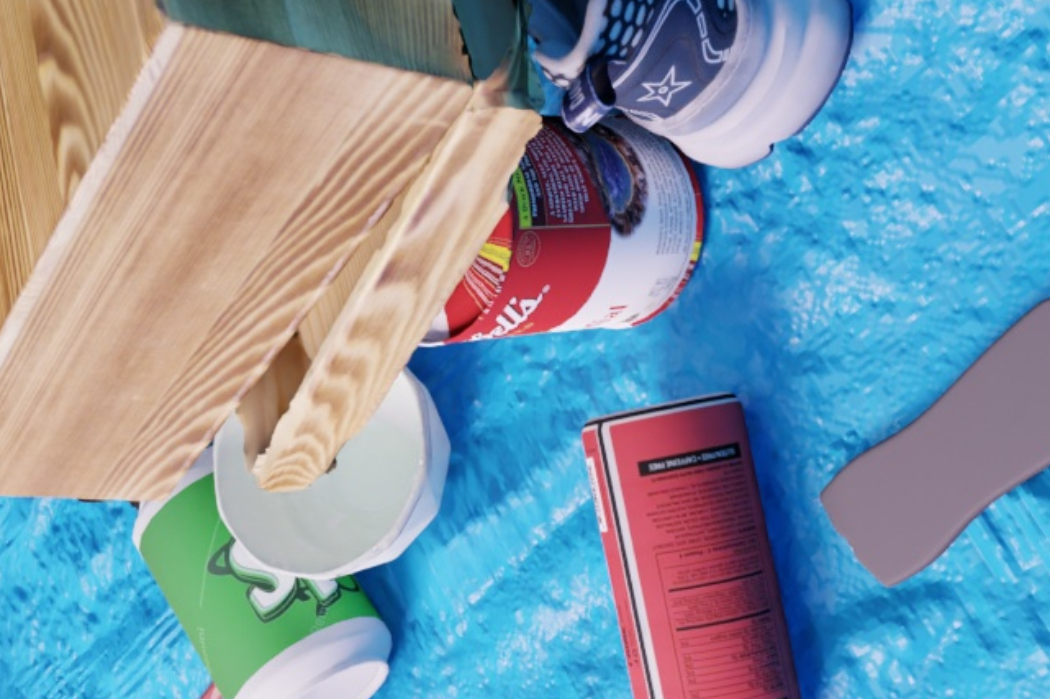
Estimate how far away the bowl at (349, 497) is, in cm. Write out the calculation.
Endpoints: (218, 514), (450, 451)
Real size ~ 11.3 cm
Size in the image = sqrt((450 - 218)**2 + (514 - 451)**2) = 240 px
Focal length ~ 1500 px
Depth = focal length * real size / size in the image = 1500 * 11.3 / 240 = 70.6 cm
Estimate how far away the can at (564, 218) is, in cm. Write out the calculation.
Endpoints: (423, 344), (696, 172)
Real size ~ 12.5 cm
Size in the image = sqrt((696 - 423)**2 + (344 - 172)**2) = 323 px
Depth = focal length * real size / size in the image = 1500 * 12.5 / 323 = 58.0 cm
